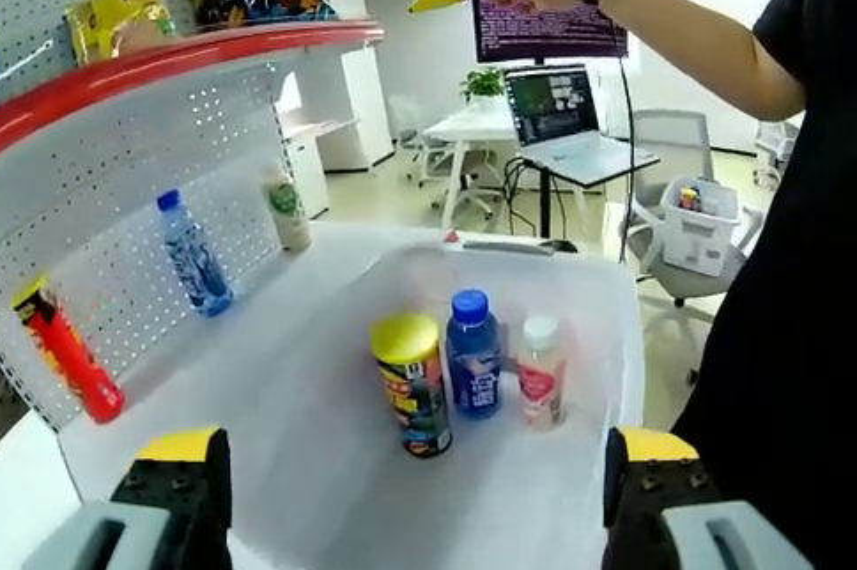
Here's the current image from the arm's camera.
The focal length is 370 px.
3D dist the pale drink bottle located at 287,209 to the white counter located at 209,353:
30 cm
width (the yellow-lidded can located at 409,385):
6 cm
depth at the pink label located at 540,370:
39 cm
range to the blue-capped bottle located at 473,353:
41 cm
